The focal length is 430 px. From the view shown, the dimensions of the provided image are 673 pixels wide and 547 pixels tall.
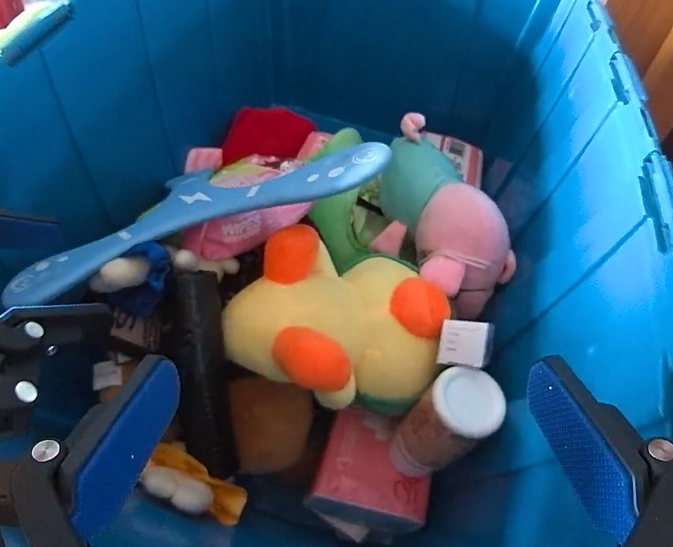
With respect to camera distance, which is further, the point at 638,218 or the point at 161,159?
the point at 161,159

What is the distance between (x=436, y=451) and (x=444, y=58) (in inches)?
16.96

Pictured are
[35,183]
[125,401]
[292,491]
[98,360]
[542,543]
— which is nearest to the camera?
[125,401]

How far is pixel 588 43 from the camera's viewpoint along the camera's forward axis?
0.272 m

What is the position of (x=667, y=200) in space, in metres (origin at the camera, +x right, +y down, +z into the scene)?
(0.159, -0.031, 0.157)

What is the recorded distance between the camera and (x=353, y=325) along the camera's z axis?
26.8 centimetres

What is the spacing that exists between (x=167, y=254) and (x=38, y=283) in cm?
8.7

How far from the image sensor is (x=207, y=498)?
23.8 cm

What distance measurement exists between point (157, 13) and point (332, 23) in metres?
0.247

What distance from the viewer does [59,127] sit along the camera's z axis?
0.781ft

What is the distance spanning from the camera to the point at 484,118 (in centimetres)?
50.7

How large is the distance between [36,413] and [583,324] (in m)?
0.396

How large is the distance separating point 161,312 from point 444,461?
0.715ft

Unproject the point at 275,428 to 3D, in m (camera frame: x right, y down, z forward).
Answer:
(-0.047, 0.118, 0.306)

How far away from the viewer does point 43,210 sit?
247 mm

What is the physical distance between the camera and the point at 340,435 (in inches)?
12.48

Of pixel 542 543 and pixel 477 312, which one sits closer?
pixel 542 543

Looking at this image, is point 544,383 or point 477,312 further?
point 477,312

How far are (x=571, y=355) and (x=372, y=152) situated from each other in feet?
0.543

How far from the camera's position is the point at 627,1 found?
40.6 cm

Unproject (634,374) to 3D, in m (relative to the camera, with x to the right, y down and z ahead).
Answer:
(0.128, 0.048, 0.148)

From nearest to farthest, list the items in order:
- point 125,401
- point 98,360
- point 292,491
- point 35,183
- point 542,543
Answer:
1. point 125,401
2. point 542,543
3. point 35,183
4. point 98,360
5. point 292,491

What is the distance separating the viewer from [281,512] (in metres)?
0.339
